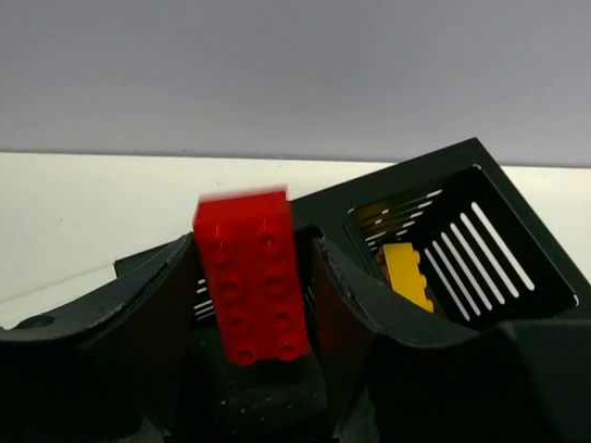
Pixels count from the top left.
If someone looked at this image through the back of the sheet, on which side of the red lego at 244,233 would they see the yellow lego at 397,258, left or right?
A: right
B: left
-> B
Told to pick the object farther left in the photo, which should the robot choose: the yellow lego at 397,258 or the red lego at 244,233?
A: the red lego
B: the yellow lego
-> A
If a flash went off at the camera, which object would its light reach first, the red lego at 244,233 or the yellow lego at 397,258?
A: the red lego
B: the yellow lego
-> A
